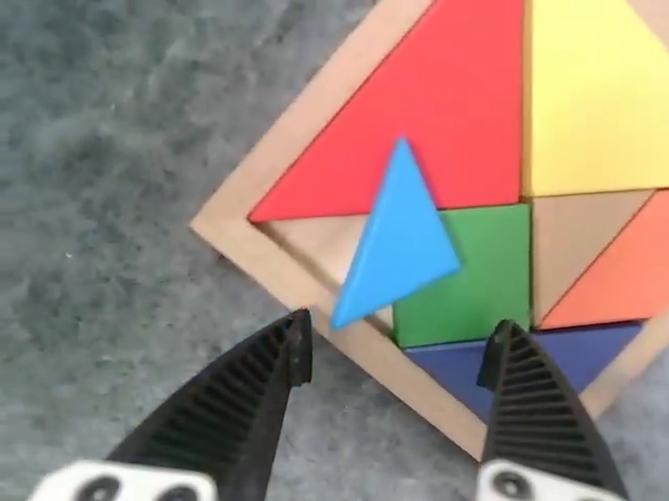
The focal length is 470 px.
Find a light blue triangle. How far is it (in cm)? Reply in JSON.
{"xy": [397, 240], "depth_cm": 11.9}
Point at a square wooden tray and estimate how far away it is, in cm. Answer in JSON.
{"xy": [319, 104], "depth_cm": 11.9}
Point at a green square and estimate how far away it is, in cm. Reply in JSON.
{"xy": [470, 276], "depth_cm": 12.5}
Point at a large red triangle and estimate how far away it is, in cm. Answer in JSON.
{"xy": [439, 125], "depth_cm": 11.9}
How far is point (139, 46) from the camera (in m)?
0.116
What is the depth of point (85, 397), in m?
0.129
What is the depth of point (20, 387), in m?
0.127
